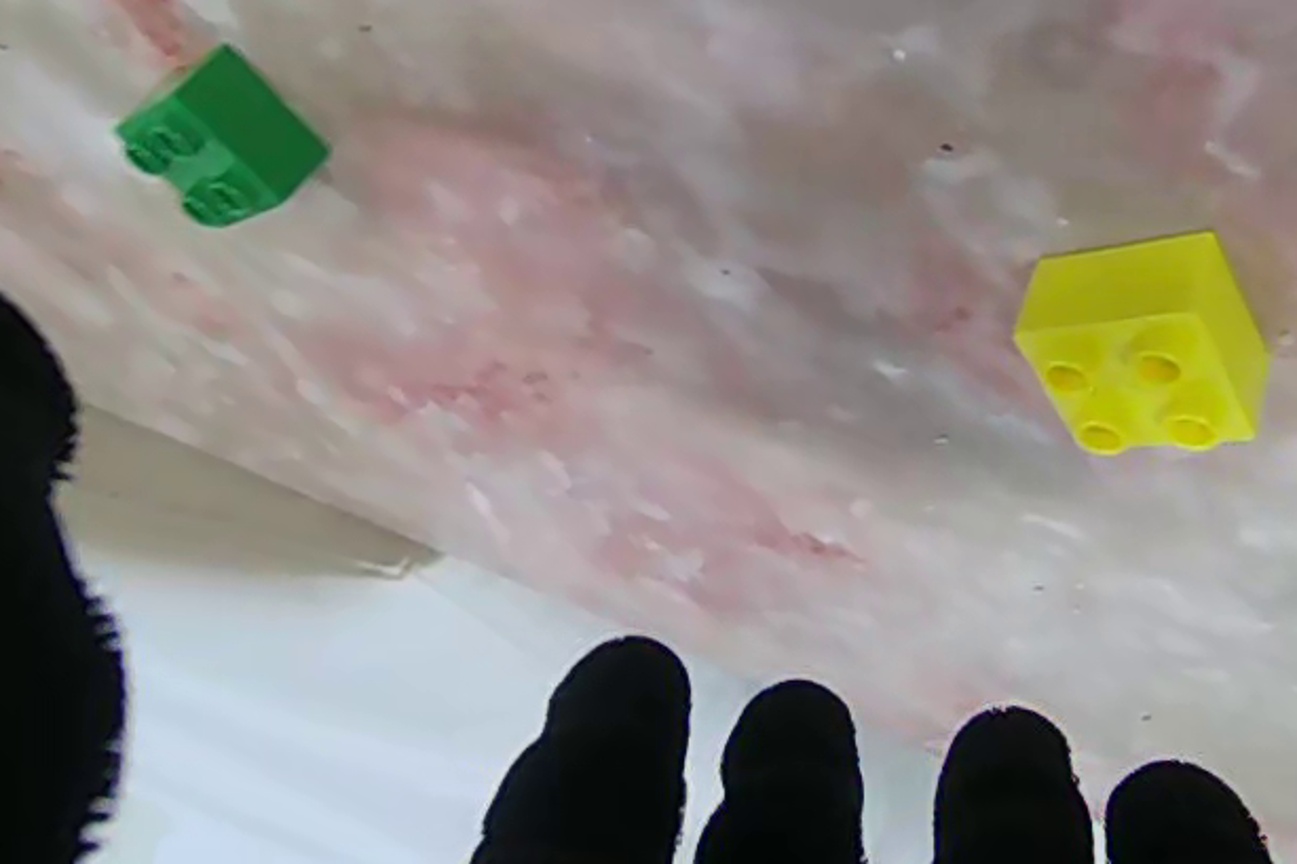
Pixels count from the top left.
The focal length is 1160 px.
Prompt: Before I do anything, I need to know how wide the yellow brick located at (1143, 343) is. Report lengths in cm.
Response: roughly 3.8 cm

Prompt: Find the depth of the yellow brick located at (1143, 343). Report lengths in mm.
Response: Maybe 194 mm.

